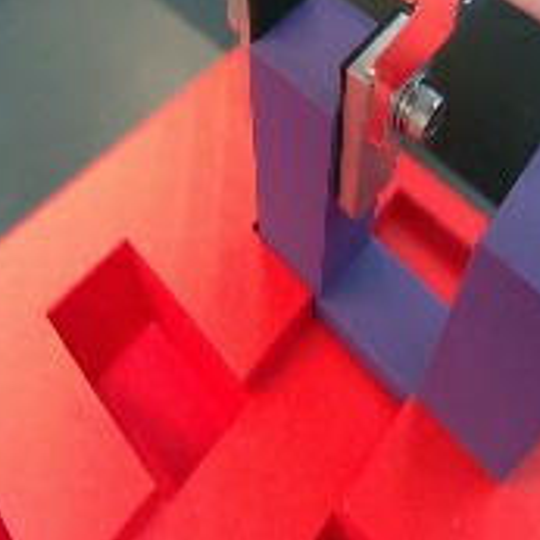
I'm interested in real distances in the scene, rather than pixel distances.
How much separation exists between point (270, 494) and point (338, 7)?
4.35 inches

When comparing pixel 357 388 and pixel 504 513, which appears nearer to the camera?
pixel 504 513

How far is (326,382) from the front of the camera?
16.5 cm

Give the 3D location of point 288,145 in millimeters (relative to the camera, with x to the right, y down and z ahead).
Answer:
(6, -28, 142)

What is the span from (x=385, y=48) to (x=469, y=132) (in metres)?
0.16

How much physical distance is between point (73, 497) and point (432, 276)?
0.434ft

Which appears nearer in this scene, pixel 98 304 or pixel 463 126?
pixel 98 304

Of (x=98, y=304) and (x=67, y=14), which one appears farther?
(x=67, y=14)

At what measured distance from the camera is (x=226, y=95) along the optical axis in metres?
0.21

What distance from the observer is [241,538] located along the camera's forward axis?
0.475ft

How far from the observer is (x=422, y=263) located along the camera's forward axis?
7.27 inches

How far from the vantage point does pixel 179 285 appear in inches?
6.78

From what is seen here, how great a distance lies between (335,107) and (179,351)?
0.12 m

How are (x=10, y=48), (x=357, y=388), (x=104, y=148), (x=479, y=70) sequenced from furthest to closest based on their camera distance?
(x=10, y=48), (x=104, y=148), (x=479, y=70), (x=357, y=388)

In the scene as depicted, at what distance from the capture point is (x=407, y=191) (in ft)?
0.62

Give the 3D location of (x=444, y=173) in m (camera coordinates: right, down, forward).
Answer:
(0.096, -0.040, 0.261)

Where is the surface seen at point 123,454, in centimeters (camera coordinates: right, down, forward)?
(-4.3, 4.1, 14.7)

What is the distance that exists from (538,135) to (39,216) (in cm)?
22.2

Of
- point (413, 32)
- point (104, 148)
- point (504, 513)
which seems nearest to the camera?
point (413, 32)

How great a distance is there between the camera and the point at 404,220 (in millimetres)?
192

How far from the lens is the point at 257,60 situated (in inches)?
5.28

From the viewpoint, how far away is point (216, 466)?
154 millimetres

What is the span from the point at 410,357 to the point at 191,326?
2.96 inches
